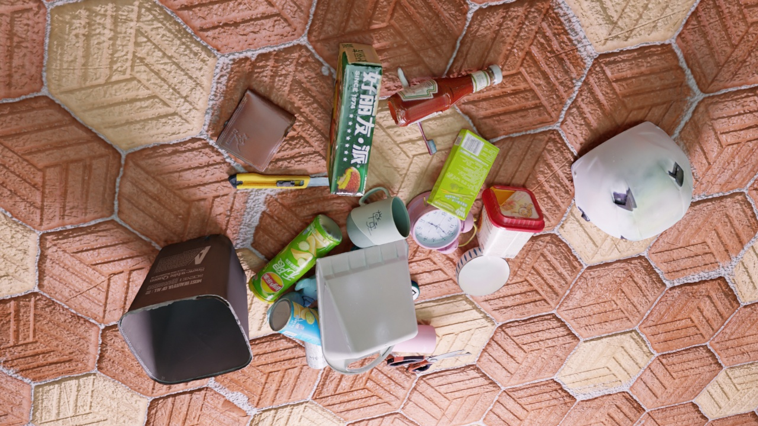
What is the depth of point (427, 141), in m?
0.99
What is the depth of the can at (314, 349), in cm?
124.6
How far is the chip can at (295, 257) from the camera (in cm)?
110.6
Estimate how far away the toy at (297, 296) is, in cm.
116.9
